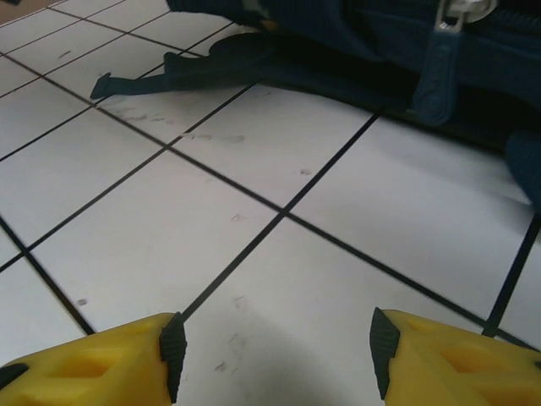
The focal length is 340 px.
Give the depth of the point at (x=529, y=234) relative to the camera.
about 147 mm
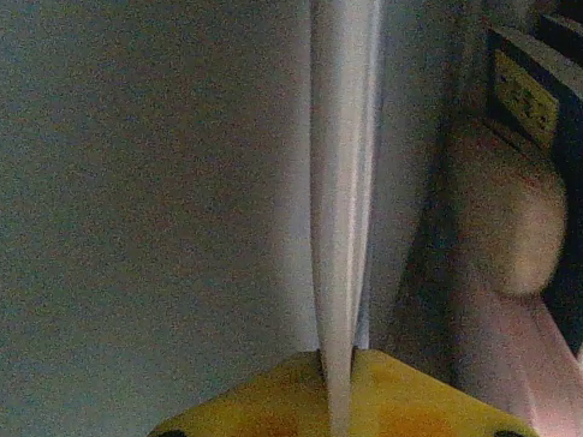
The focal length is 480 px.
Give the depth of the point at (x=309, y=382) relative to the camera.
about 78 mm
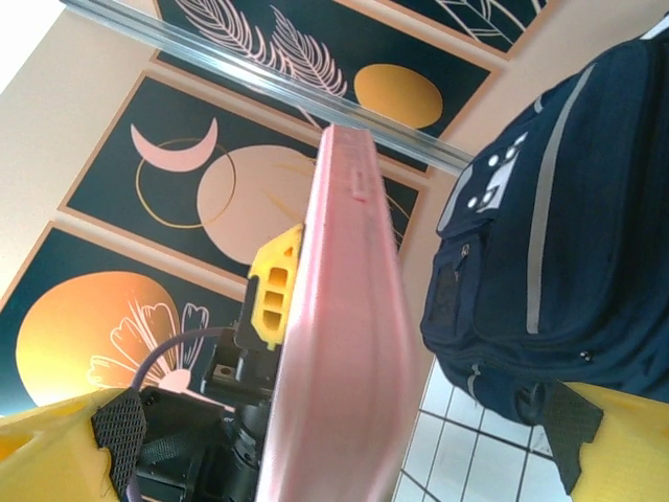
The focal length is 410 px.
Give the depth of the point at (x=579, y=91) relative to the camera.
about 323 mm
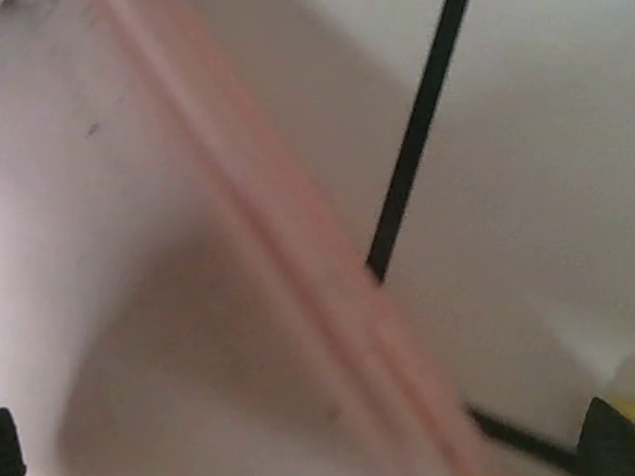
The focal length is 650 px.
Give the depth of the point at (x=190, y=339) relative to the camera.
about 98 mm
